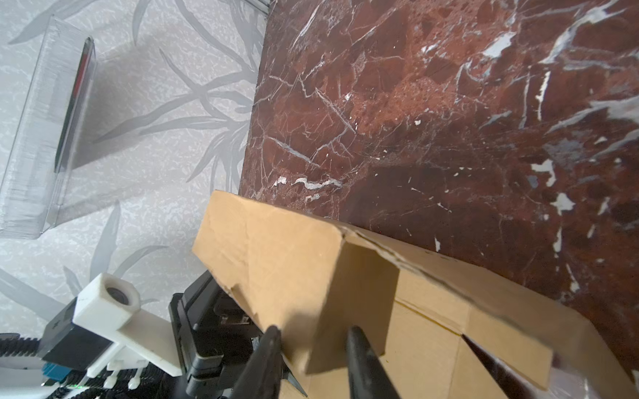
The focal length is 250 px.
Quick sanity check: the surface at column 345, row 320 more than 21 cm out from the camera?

Nope

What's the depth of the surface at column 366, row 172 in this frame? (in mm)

291 mm

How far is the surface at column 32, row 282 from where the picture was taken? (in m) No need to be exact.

0.47 m

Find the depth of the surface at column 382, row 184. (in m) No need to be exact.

0.27 m

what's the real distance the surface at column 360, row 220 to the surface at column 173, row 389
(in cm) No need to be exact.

23 cm

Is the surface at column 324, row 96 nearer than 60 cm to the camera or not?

Yep

